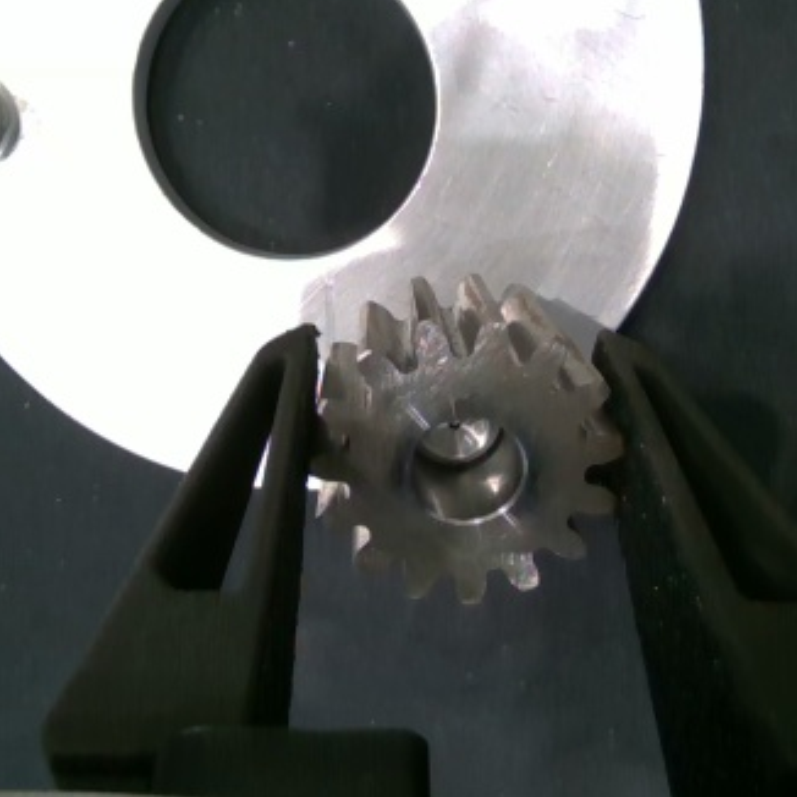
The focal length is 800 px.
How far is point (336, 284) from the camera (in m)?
0.14
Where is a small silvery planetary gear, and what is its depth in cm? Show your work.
Location: (465, 441)
Edge pixels: (456, 587), (484, 285)
Apparent size = √((484 - 456)² + (587 - 285)²) = 303 px
Actual size ≈ 4.3 cm
Distance from the camera = focal length × actual size / apparent size = 800 × 4.3 / 303 = 11.4 cm
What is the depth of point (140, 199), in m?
0.14
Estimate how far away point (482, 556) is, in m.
0.11
